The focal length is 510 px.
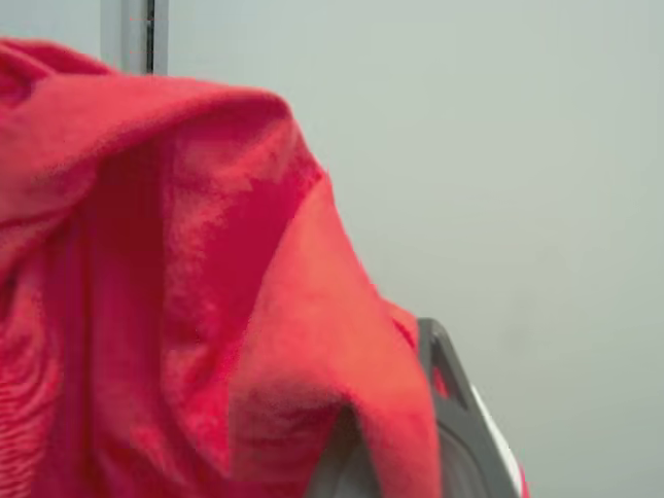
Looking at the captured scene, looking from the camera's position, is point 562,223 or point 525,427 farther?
point 525,427

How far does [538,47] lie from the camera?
469 mm

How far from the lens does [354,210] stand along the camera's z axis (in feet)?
1.986

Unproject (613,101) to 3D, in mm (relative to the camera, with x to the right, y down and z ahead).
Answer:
(262, -139, 450)

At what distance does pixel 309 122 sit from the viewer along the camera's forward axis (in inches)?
23.80

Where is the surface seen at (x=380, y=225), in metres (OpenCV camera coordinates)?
(0.059, -0.027, 0.597)

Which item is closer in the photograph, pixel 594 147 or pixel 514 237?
pixel 594 147

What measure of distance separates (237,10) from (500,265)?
1.374 feet

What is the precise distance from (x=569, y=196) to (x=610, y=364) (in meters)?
0.190

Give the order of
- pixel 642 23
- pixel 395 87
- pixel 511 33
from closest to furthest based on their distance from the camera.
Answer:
1. pixel 642 23
2. pixel 511 33
3. pixel 395 87

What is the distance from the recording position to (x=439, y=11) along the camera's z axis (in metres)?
0.504

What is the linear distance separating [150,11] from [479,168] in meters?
0.424

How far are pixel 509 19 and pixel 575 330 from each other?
32.4 cm

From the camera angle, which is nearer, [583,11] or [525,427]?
[583,11]

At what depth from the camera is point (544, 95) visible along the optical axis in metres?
0.477

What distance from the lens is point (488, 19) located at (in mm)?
483

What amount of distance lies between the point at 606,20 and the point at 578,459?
0.467 metres

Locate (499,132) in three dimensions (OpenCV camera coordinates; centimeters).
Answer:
(17.2, -11.9, 50.6)

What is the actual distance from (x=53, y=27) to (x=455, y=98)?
40.1 centimetres

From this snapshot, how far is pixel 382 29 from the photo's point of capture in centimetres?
53.6

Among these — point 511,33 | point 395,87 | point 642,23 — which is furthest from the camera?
point 395,87

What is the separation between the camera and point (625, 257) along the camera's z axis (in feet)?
1.561

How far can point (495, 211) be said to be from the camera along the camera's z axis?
1.734 ft
